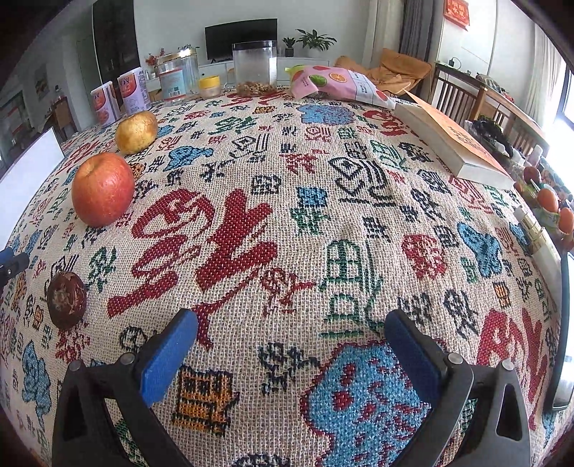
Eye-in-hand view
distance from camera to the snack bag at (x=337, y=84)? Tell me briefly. 11.8in from the camera.
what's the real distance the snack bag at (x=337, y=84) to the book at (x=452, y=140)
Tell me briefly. Roughly 8.4in.
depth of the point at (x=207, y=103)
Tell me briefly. Looks like 13.2in.
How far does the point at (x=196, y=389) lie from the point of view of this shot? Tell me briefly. Approximately 3.4in.
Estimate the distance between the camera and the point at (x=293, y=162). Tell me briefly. Around 7.1in.
